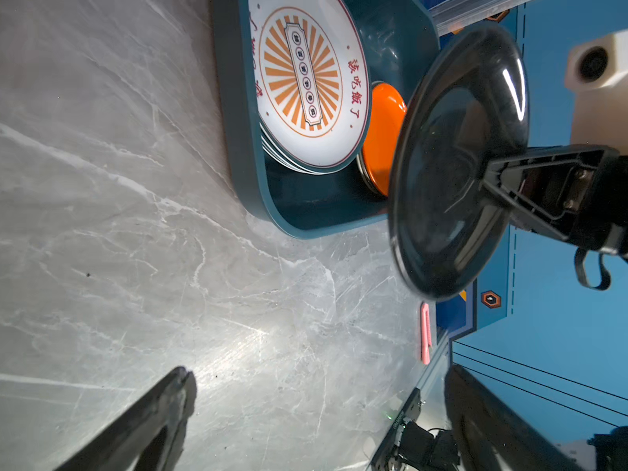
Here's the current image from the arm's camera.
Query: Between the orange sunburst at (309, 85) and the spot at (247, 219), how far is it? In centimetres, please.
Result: 14.5 centimetres
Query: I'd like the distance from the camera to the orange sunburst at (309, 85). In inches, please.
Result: 10.7 inches
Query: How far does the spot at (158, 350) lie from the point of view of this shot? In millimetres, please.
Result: 218 millimetres
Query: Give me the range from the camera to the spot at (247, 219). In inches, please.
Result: 10.5 inches
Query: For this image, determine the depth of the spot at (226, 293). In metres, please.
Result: 0.256 metres
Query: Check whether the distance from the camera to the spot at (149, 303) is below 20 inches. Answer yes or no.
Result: yes
